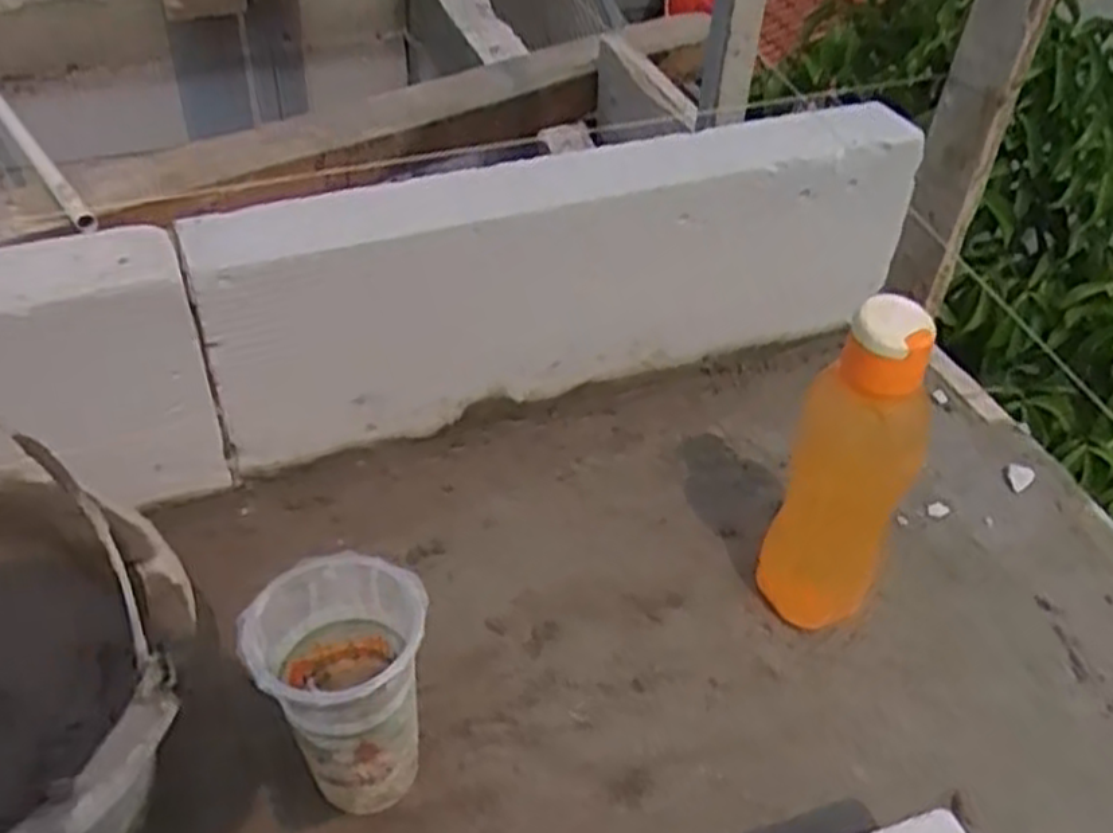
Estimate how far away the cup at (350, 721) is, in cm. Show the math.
Opposite edges: (345, 550), (345, 812)
Physical size ~ 15.1 cm
Size in pixels = 812 - 550 = 262 px
Focal length ~ 1010 px
Distance from the camera = focal length * physical size / size in pixels = 1010 * 15.1 / 262 = 58.2 cm
